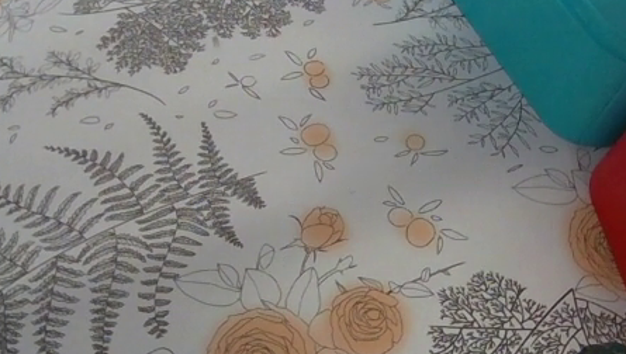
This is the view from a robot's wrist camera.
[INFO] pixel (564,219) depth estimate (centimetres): 25.0
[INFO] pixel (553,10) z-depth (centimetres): 24.3
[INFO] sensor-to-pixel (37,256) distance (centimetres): 23.1
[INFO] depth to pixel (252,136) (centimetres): 26.2
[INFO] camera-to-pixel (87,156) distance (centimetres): 25.3
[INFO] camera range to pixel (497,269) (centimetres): 23.8
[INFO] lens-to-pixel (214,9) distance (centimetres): 29.9
